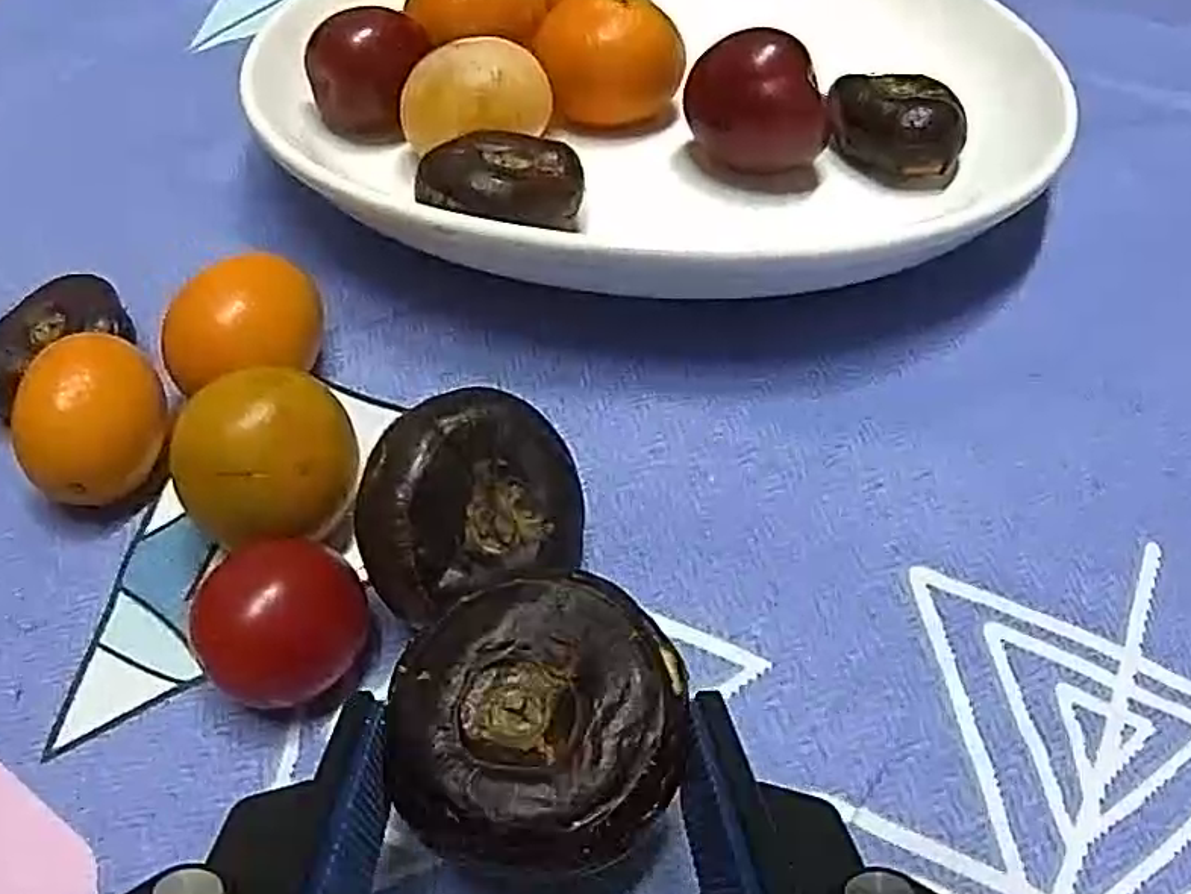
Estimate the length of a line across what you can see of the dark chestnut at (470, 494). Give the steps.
Actual size ≈ 4.0 cm
Endpoints: (356, 537), (572, 457)
Apparent size = √((572 - 356)² + (537 - 457)²) = 230 px
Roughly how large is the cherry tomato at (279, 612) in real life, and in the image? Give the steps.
Actual size ≈ 2.8 cm
Endpoints: (279, 538), (279, 708)
Apparent size = 708 - 538 = 170 px
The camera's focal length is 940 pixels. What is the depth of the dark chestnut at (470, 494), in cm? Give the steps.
Depth = focal length × actual size / apparent size = 940 × 4.0 / 230 = 16.3 cm
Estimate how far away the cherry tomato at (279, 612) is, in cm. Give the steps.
Depth = focal length × actual size / apparent size = 940 × 2.8 / 170 = 15.5 cm
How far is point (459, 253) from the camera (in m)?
0.200
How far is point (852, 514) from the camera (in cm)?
17.9
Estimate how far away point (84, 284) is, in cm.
21.4
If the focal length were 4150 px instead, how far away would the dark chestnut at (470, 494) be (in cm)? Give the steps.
Depth = focal length × actual size / apparent size = 4150 × 4.0 / 230 = 72.2 cm
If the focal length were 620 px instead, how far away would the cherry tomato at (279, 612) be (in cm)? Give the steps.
Depth = focal length × actual size / apparent size = 620 × 2.8 / 170 = 10.2 cm
